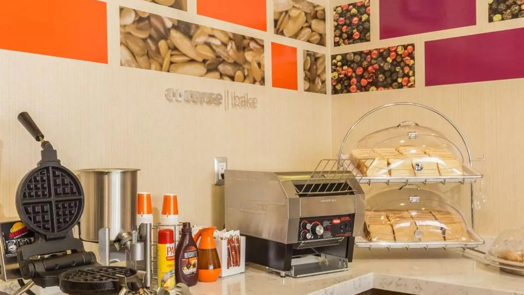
Can you tell how far the stainless steel container is from the camera (feet)? Number only.
5.9
For the stainless steel container, is its width over 1 ft?
no
